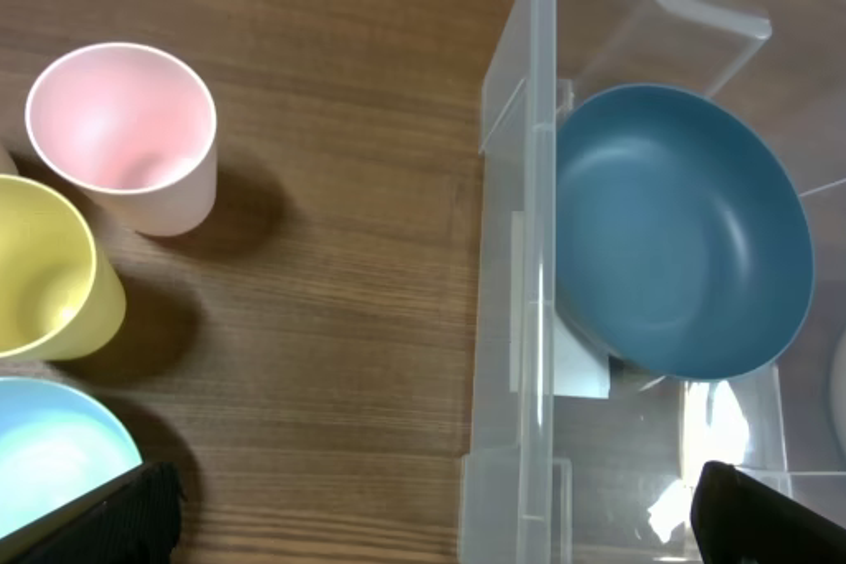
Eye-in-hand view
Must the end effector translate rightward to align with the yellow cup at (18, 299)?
No
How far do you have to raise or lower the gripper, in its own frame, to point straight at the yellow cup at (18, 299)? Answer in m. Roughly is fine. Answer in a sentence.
For the arm to point straight at the yellow cup at (18, 299), its up/down shift in the gripper frame is 0.05 meters down.
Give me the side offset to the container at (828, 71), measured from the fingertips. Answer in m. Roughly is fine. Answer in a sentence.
Lining my fingers up with the container at (828, 71) takes a sideways move of 0.27 meters right.
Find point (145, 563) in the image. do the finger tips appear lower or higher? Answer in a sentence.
In the image, the finger tips appear higher than point (145, 563).
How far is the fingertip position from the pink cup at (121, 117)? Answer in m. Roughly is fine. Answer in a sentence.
The distance from the fingertips to the pink cup at (121, 117) is 0.28 meters.
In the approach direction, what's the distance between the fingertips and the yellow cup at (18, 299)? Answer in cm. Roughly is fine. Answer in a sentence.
The approach depth from the fingertips to the yellow cup at (18, 299) is about 18 centimeters.
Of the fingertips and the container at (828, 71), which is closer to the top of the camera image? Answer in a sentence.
The container at (828, 71) is closer to the top edge than the fingertips.
